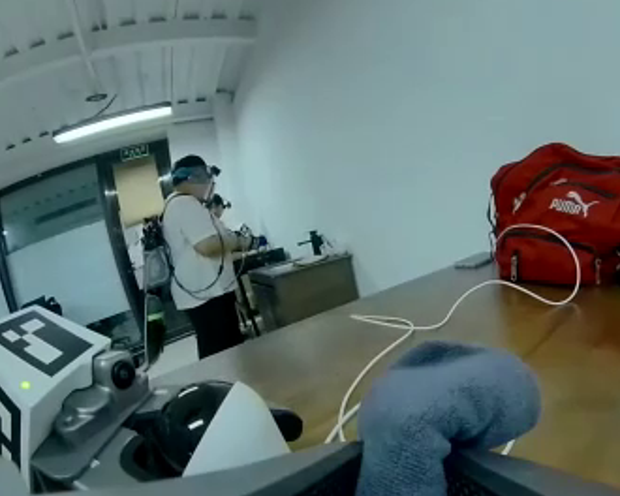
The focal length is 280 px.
- So how far away from us is pixel x=551, y=333 in this picture? Tell me briefly.
- 25.4 cm or so.
- The cloth at x=431, y=440 is how far from the camera? Tell me briefly.
- Roughly 6.9 cm.
- How far into the scene is pixel x=282, y=421, counting from the camera? Tell me briefly.
- It's roughly 17.7 cm from the lens.
- Checking: how far is pixel x=250, y=192 from my camera right now? Tell me briefly.
- Roughly 329.3 cm from the viewpoint.
- Depth of pixel x=316, y=190 from the viewer? Tell me briefly.
- Pixel x=316, y=190 sits about 189.2 cm away.
- Measure the straight-line distance from the cloth at x=431, y=440 to pixel x=301, y=382. Tell me briefly.
- About 29.9 cm apart.
